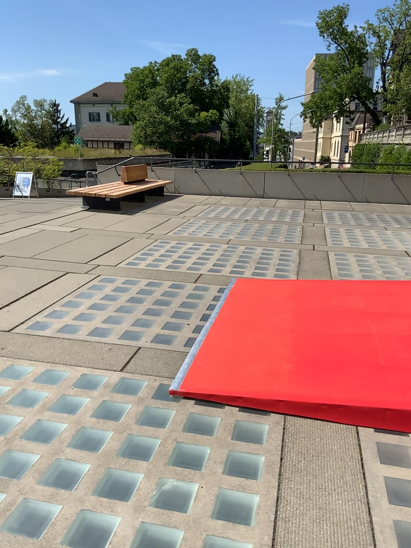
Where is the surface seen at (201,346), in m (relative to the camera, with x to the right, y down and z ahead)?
(-0.03, 0.59, 3.42)

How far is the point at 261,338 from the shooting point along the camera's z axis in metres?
3.52

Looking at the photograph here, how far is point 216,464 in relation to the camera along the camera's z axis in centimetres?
223

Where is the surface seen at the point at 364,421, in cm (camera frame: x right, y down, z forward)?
(88, 85, 251)

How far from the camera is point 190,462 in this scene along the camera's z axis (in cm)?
226

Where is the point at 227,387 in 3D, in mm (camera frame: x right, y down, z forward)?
(138, 739, 2812)

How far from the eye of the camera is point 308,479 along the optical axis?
212 centimetres

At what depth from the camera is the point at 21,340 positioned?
11.7 feet

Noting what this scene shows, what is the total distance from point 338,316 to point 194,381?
1529mm

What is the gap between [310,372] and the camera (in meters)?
2.94

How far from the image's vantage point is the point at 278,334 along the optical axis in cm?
358

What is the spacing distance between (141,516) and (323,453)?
0.96 metres

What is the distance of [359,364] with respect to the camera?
3014 millimetres

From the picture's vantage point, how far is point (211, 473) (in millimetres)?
2166

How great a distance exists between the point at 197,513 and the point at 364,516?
71 centimetres
